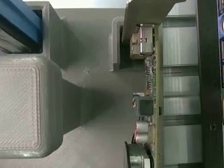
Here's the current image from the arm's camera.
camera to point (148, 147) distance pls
14.5 centimeters

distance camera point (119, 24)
18.1 centimeters

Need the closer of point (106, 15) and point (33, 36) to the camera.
point (33, 36)

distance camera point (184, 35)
22.2 centimeters

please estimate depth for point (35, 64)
7.9 centimeters

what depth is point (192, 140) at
21.6 centimeters

